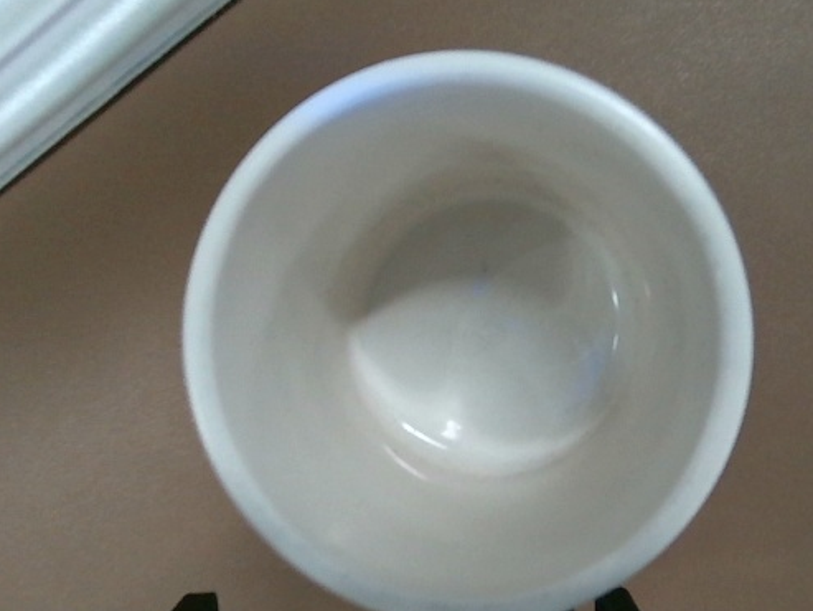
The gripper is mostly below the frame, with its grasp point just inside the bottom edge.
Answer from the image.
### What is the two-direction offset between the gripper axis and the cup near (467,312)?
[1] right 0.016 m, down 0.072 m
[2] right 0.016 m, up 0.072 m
[2]

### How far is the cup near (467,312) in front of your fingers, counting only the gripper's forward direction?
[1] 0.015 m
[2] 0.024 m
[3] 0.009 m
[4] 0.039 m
[4]

